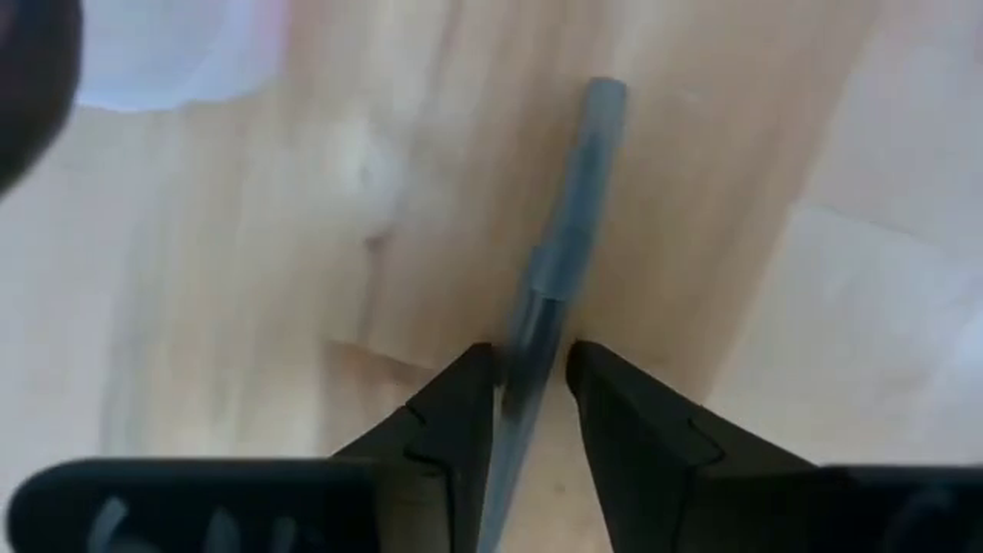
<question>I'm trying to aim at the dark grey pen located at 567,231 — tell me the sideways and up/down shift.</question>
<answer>right 0.3 centimetres; up 3.2 centimetres</answer>
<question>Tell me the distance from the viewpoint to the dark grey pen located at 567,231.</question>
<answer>9.3 centimetres</answer>
